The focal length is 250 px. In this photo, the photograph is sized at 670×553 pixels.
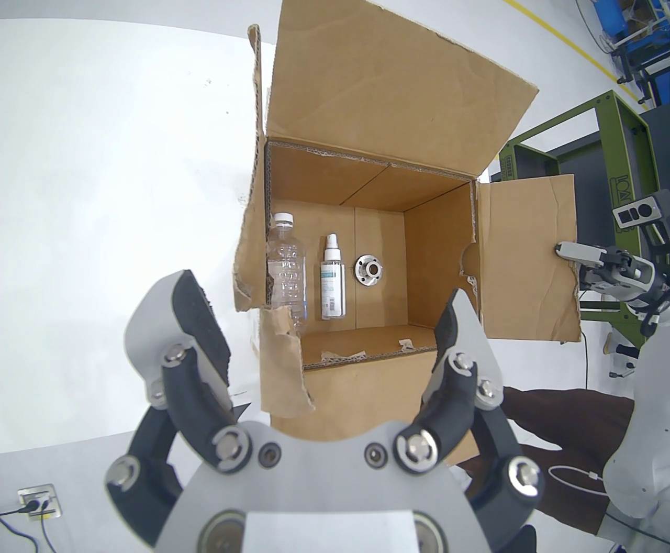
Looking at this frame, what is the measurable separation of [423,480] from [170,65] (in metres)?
0.540

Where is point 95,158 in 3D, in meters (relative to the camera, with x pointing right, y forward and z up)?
(-0.311, 0.317, 0.163)

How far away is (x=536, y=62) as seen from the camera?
191.9 cm

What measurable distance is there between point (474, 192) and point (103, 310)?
539mm

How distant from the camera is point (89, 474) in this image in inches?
11.77

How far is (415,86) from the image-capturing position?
23.3cm

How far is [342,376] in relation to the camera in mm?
264

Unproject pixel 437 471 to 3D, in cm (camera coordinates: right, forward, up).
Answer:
(2.7, 5.7, -4.5)

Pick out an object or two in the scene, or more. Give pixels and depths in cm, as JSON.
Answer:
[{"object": "bottle", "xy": [286, 262], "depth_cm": 35.1}]

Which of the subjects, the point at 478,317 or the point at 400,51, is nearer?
the point at 400,51

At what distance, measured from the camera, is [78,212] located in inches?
12.12

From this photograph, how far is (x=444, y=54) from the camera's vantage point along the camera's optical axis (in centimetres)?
21.3

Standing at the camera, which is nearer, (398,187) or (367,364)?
(367,364)

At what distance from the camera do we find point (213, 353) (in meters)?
0.091

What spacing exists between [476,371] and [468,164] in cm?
34.1

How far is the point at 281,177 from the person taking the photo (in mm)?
333

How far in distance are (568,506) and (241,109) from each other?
1.099m
